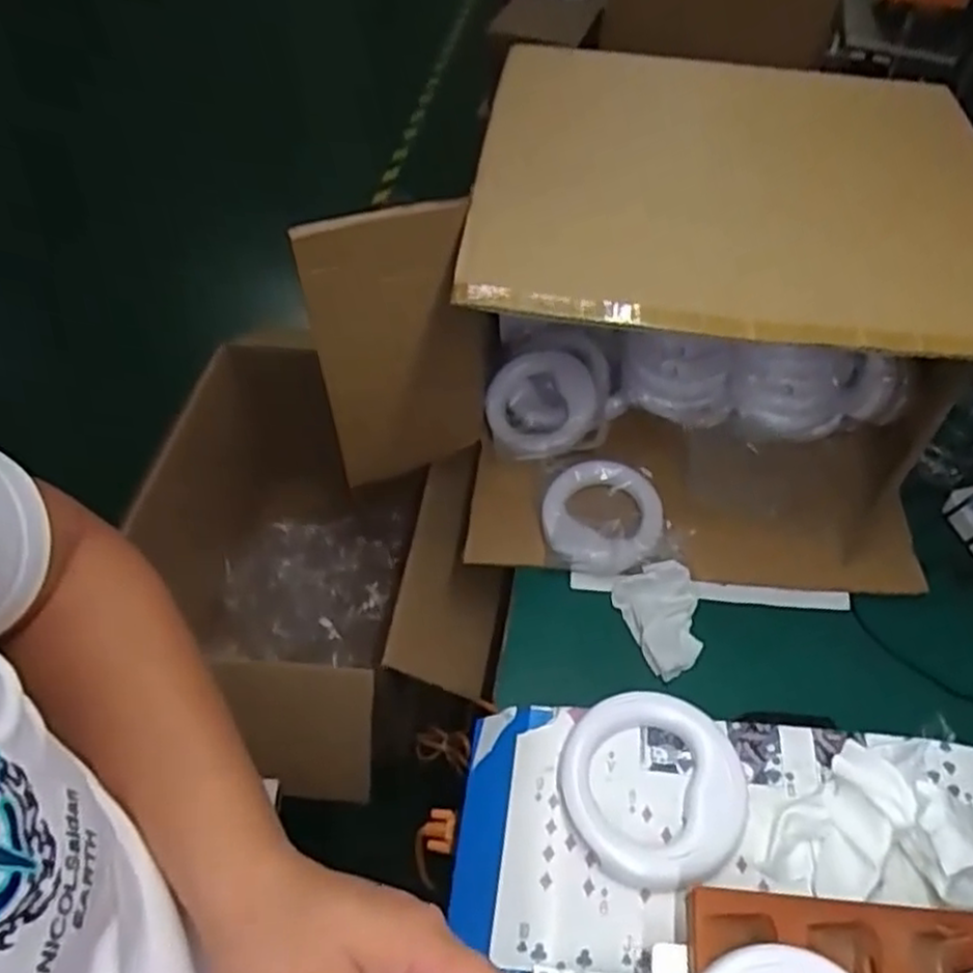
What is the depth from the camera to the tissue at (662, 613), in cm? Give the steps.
Opposite edges: (641, 567), (686, 671)
Real size parallel to the image plane ≈ 11.7 cm
Size in pixels = √((686 − 641)² + (671 − 567)²) = 113 px
Focal length ≈ 770 px
Distance from the camera = focal length × real size ÷ size in pixels = 770 × 11.7 ÷ 113 = 79.7 cm
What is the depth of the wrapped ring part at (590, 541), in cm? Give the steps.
Opposite edges: (540, 518), (664, 518)
Real size parallel to the image plane ≈ 13.8 cm
Size in pixels = 664 − 540 = 124 px
Distance from the camera = focal length × real size ÷ size in pixels = 770 × 13.8 ÷ 124 = 85.7 cm
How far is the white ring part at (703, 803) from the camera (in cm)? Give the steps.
Opposite edges: (652, 691), (652, 891)
Real size parallel to the image plane ≈ 14.2 cm
Size in pixels = 891 − 691 = 200 px
Distance from the camera = focal length × real size ÷ size in pixels = 770 × 14.2 ÷ 200 = 54.7 cm
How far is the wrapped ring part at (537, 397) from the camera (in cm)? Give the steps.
Opposite edges: (485, 404), (604, 404)
Real size parallel to the image plane ≈ 14.4 cm
Size in pixels = 604 − 485 = 119 px
Distance from the camera = focal length × real size ÷ size in pixels = 770 × 14.4 ÷ 119 = 93.2 cm
